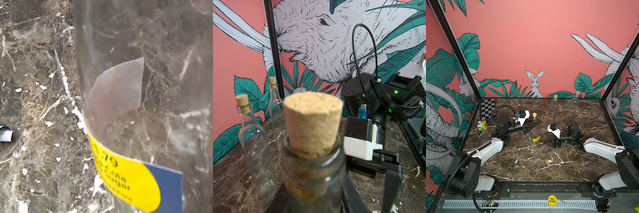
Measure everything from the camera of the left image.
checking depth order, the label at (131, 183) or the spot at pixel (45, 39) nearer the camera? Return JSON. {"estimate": "label at (131, 183)"}
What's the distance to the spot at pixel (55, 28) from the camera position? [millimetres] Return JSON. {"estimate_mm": 423}
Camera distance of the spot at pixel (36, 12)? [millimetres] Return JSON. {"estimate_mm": 456}
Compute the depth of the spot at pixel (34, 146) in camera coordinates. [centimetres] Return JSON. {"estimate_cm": 30.2}
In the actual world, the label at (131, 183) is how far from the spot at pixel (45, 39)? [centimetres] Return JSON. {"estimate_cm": 30.5}
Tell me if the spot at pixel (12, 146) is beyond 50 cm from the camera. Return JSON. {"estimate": false}
